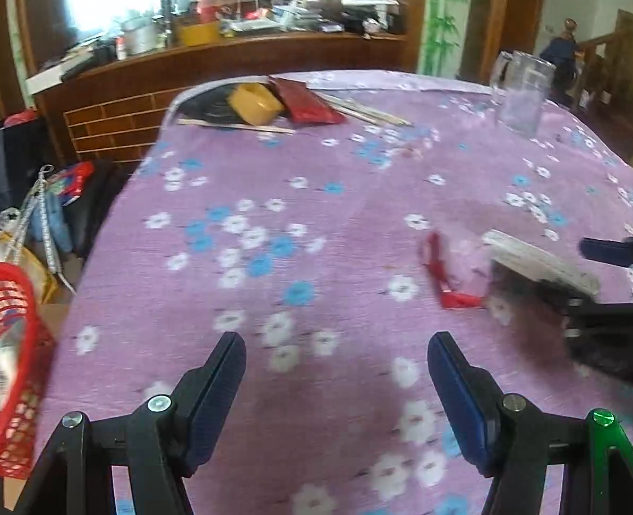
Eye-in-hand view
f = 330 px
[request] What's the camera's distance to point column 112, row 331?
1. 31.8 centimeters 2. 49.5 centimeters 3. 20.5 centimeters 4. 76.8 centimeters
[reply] 3.
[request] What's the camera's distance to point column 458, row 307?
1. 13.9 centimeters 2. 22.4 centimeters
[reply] 2.
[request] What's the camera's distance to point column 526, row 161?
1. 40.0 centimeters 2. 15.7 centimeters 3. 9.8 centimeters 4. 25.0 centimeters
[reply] 1.
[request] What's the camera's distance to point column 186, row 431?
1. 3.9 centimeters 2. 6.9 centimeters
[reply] 2.
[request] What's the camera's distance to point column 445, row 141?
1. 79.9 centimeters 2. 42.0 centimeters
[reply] 2.
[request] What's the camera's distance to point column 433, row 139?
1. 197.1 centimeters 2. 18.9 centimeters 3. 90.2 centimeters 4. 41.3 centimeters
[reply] 4.
